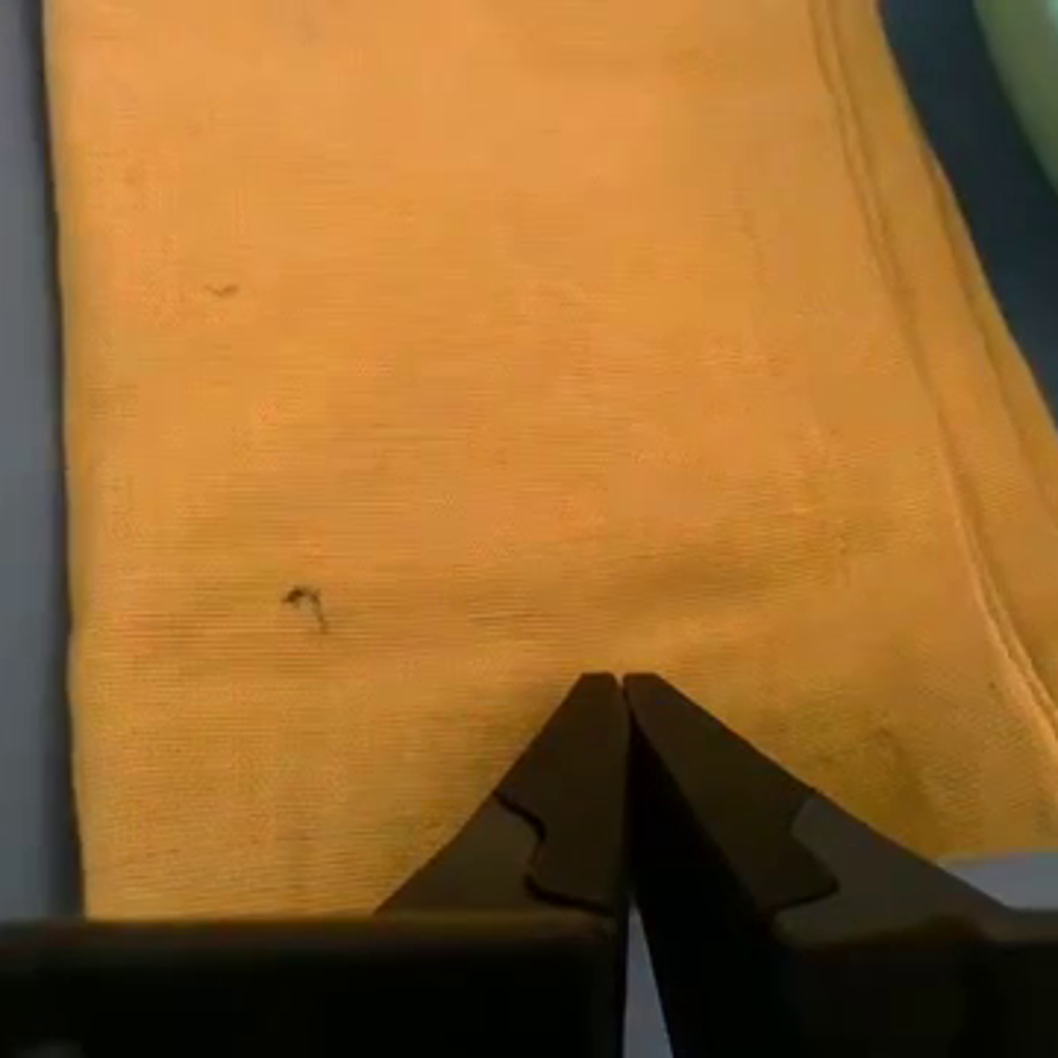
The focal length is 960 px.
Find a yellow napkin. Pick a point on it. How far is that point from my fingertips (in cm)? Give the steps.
Where the fingertips would meet: at (610, 705), depth ≈ 11.0 cm
Yellow napkin: at (515, 415), depth ≈ 11.4 cm
Forward = object depth - fingertip depth = 11.4 - 11.0 = 0.4 cm
Right of the fingertips ≈ -1.1 cm
Down from the fingertips ≈ -3.4 cm
Total distance = √(forward² + right² + down²) = √(0.4² + (-1.1)² + (-3.4)²) = 3.6 cm
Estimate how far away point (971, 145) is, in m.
0.143
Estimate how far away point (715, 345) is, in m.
0.119
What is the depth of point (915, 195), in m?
0.127
